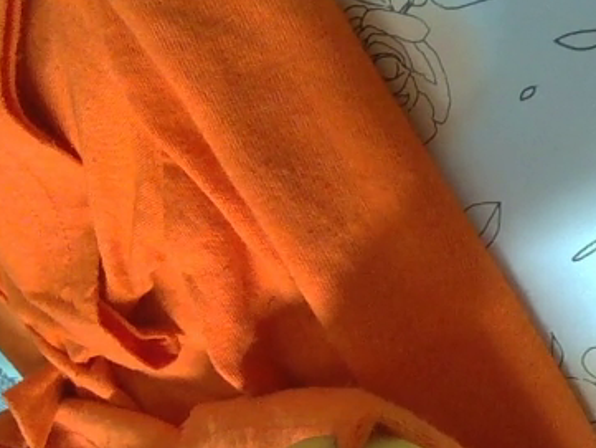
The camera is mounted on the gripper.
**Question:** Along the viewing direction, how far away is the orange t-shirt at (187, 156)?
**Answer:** ~127 mm

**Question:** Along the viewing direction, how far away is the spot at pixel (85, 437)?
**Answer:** ~230 mm

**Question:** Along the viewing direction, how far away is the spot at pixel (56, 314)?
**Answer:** ~180 mm

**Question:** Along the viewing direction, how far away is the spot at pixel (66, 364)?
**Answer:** ~220 mm

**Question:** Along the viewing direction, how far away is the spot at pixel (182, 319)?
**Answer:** ~165 mm

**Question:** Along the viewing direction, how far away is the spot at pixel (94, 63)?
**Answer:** ~133 mm

